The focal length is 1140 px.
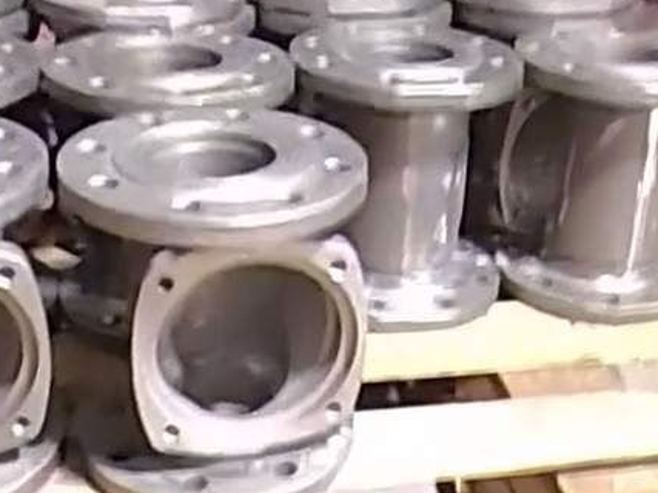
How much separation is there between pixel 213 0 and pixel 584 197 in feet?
1.25

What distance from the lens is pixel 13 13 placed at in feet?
3.30

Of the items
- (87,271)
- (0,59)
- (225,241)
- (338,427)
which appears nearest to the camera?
(225,241)

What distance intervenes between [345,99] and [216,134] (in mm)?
149

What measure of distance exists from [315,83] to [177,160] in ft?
0.59

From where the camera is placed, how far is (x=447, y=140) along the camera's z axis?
3.207 feet

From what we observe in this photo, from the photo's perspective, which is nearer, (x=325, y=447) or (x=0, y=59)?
(x=325, y=447)

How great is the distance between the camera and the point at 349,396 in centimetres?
78.1

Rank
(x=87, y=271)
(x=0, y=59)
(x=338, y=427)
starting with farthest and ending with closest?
(x=87, y=271) > (x=0, y=59) > (x=338, y=427)

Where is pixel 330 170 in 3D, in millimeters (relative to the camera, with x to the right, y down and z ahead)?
(1, -49, 732)

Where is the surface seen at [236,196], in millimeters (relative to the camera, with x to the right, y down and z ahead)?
(-55, -30, 692)

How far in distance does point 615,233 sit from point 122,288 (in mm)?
434

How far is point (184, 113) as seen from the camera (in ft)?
2.65

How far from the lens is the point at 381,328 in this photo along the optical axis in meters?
0.96

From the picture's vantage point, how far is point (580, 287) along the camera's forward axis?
99.8cm

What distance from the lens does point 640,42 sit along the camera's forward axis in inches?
38.38

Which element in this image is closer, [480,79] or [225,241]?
[225,241]

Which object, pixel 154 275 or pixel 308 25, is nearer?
pixel 154 275

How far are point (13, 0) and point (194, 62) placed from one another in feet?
0.64

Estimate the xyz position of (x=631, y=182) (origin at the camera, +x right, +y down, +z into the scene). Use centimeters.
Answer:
(26.3, -5.6, 98.6)

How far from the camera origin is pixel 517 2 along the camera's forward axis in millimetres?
1047

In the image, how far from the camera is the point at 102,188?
0.69m

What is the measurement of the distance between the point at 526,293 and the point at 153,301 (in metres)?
0.42
